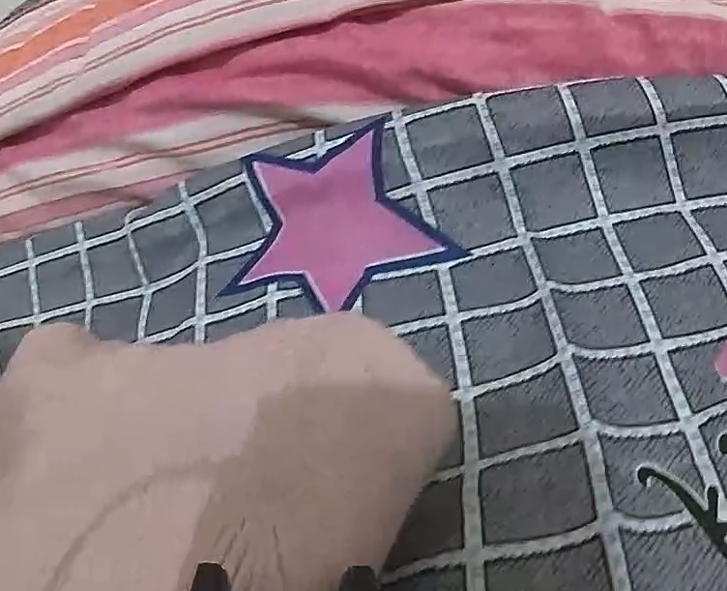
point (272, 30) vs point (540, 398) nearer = point (540, 398)
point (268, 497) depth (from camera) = 14.8 cm
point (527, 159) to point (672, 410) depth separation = 8.9 cm
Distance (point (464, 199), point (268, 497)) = 18.7 cm
